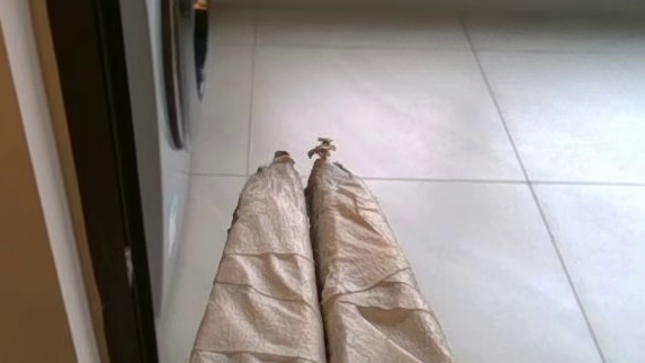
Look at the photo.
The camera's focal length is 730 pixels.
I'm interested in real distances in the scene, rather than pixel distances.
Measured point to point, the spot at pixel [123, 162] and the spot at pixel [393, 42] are 4.8ft apart.
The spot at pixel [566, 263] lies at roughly 4.7ft from the camera.
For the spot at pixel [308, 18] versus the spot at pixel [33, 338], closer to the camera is the spot at pixel [33, 338].
